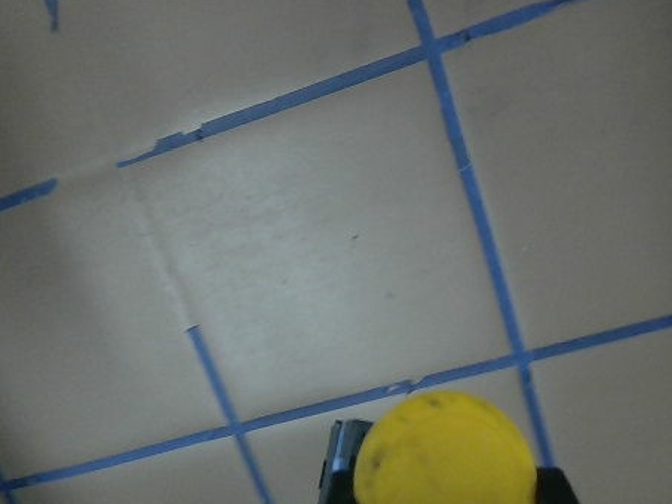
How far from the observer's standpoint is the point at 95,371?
0.61 m

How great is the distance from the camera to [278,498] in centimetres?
61.4

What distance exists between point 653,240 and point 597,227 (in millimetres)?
41

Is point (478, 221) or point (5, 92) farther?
point (5, 92)

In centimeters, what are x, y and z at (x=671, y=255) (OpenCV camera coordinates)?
(24.2, 0.3, 48.1)

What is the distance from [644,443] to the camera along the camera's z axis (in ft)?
1.74

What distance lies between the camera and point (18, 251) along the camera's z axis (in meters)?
0.58

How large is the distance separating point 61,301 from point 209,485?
20.5 cm

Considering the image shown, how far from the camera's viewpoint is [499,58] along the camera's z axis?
46.4cm

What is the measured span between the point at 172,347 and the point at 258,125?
7.99 inches

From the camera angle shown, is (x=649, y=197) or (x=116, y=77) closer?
(x=649, y=197)

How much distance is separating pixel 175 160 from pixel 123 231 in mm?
76

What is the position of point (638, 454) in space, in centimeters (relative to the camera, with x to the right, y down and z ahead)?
(24.3, 16.3, 53.4)

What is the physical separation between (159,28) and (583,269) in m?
0.35

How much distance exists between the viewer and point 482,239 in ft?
1.66

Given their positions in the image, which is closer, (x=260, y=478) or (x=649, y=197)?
(x=649, y=197)

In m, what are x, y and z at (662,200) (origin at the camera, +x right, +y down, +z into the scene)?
(0.230, -0.036, 0.471)

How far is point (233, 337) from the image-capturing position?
0.57 meters

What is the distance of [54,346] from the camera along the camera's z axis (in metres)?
0.61

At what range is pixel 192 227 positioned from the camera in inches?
21.58

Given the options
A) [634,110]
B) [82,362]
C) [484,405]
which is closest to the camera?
[484,405]

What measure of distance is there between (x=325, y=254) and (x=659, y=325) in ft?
0.84

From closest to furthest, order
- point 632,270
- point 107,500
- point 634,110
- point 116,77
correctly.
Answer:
1. point 634,110
2. point 632,270
3. point 116,77
4. point 107,500
